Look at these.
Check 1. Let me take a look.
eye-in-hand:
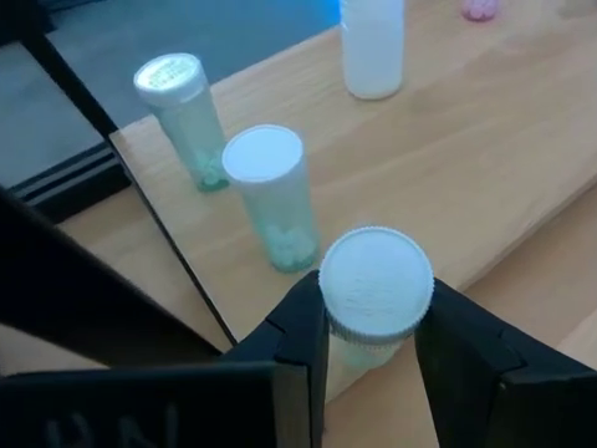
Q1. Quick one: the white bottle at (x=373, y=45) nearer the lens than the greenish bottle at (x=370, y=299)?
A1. nope

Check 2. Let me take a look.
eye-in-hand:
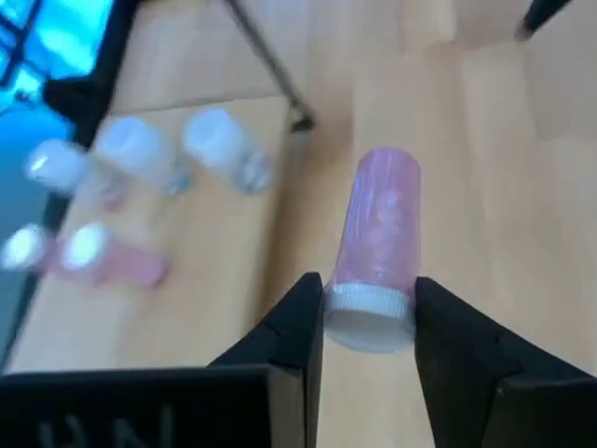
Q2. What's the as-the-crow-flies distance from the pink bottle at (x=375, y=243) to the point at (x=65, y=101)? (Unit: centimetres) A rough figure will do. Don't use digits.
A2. forty-eight centimetres

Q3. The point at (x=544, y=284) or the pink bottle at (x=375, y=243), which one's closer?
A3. the pink bottle at (x=375, y=243)

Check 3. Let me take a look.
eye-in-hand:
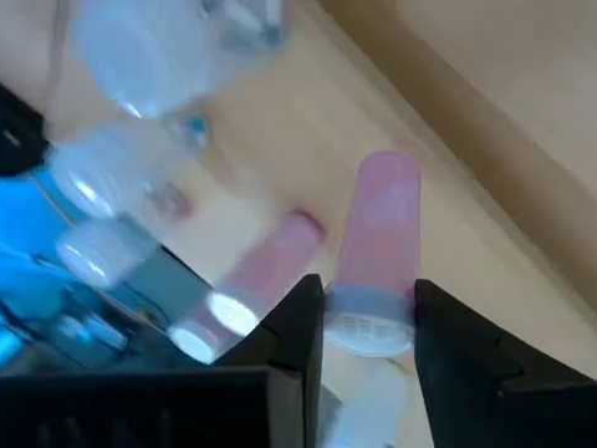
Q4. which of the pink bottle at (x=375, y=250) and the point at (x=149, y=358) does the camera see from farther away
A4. the point at (x=149, y=358)

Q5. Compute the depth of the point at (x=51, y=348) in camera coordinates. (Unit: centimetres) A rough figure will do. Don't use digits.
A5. three hundred sixty-two centimetres

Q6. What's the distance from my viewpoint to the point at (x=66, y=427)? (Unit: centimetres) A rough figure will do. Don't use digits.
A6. four centimetres

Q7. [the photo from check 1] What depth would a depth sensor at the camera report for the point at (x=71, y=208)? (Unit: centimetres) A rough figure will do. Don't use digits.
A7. twenty-seven centimetres

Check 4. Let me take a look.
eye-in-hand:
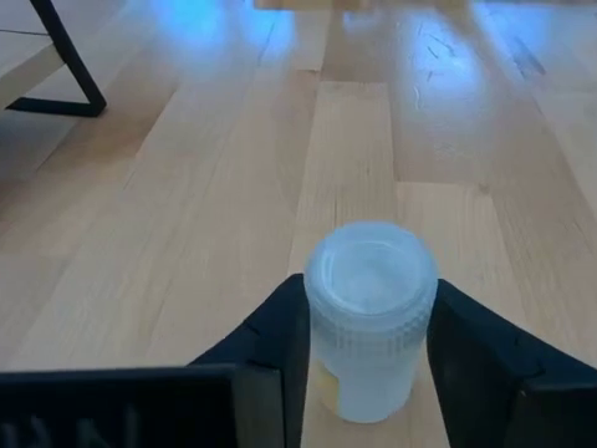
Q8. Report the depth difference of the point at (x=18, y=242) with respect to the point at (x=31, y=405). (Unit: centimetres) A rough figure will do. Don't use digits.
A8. fifteen centimetres

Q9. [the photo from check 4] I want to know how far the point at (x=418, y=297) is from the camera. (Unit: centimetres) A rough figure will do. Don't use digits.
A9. nine centimetres

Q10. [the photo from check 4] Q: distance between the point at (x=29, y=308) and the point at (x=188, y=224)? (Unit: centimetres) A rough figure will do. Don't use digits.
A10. seven centimetres

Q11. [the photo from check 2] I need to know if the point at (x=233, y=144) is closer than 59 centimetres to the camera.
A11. yep

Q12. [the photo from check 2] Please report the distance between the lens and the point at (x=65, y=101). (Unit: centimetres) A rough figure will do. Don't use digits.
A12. forty-seven centimetres

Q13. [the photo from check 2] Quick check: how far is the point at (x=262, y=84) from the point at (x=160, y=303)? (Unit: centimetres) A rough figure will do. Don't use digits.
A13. twenty-three centimetres

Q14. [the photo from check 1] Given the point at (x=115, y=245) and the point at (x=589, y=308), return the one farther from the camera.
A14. the point at (x=115, y=245)

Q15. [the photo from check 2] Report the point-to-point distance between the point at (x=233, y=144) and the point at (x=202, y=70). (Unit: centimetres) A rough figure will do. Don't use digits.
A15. twenty-three centimetres

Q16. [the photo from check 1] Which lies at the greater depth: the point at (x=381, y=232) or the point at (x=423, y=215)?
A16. the point at (x=423, y=215)

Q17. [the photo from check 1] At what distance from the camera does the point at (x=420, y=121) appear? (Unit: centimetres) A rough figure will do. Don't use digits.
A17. twenty-two centimetres

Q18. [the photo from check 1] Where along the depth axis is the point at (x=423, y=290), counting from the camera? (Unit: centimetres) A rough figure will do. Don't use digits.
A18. nine centimetres

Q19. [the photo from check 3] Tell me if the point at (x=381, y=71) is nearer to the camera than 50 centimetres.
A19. yep

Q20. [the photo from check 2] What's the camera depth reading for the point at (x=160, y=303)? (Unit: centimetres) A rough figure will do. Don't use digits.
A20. twenty-nine centimetres

